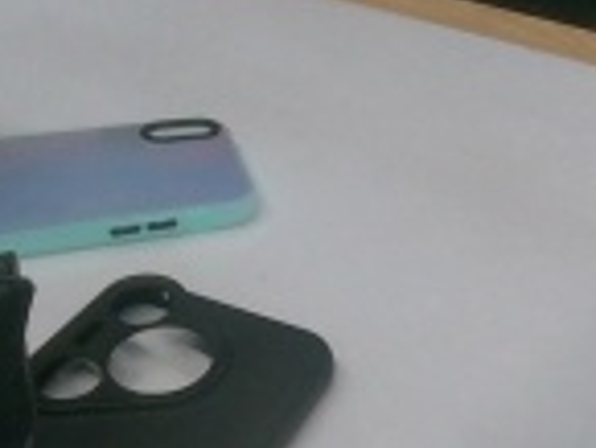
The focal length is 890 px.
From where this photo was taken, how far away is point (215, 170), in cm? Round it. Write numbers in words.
thirty-four centimetres
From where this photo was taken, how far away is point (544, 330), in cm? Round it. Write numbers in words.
twenty-eight centimetres
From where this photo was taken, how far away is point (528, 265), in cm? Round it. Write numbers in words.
thirty centimetres
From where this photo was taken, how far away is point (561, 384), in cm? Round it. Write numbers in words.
twenty-six centimetres
